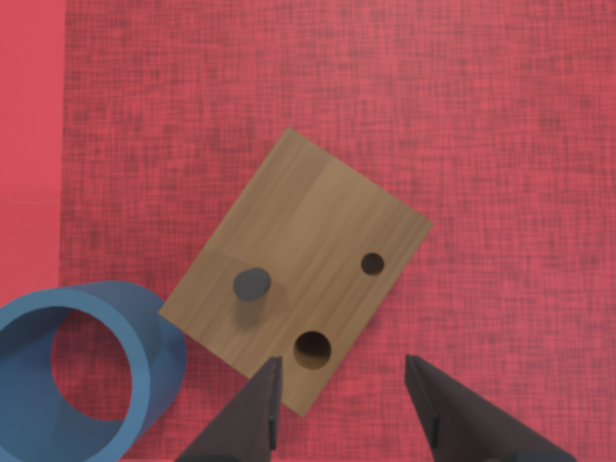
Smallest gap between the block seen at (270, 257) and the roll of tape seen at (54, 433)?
About 16 mm.
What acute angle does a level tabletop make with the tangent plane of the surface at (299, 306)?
About 0 degrees.
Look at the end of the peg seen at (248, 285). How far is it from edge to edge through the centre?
About 13 mm.
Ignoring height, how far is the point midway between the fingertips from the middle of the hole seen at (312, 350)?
About 14 mm.
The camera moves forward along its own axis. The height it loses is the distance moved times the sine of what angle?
About 86 degrees.
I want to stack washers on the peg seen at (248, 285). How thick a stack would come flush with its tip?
About 20 mm.
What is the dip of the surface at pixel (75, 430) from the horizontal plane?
About 90 degrees.
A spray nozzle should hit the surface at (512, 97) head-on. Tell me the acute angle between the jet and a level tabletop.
About 90 degrees.
